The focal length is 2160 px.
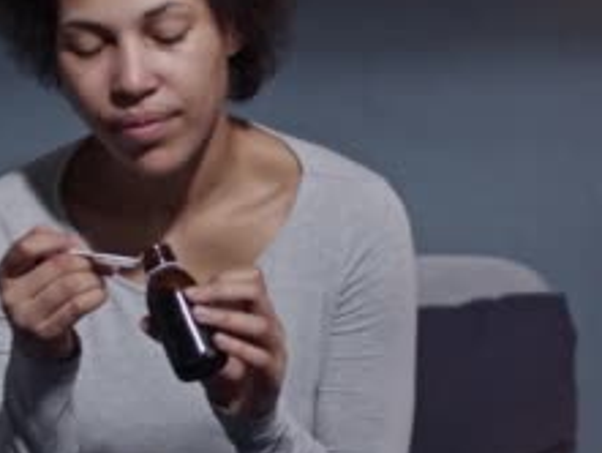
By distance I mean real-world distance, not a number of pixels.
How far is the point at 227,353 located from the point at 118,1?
45cm

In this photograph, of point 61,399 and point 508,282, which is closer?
point 61,399

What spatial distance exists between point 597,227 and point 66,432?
1.04 meters

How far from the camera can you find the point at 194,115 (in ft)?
7.09

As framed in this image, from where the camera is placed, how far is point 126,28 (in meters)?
2.15

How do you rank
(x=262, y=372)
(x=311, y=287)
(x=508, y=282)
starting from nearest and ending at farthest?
(x=262, y=372), (x=311, y=287), (x=508, y=282)

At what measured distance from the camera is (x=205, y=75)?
2176mm

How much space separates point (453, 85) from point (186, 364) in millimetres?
1157

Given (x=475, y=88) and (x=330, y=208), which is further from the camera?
(x=475, y=88)

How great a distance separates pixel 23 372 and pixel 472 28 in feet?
3.55

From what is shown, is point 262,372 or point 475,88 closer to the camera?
point 262,372

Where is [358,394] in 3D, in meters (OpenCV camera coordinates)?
(0.06, 0.18, 2.26)

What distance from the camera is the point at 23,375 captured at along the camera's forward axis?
2036 millimetres

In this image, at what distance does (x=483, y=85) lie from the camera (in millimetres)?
2910

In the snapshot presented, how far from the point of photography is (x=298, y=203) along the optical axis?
235 cm

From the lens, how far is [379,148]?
9.63ft

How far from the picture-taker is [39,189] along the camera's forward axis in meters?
2.40

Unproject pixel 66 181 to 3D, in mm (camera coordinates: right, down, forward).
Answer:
(-264, -51, 2437)

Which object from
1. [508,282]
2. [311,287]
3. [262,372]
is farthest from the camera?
[508,282]

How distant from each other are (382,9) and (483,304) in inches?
18.4

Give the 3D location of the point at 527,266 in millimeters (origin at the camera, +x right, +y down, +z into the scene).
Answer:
(304, 53, 2897)

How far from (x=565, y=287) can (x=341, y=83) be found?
1.35 feet

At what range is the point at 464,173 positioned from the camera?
2.92 m
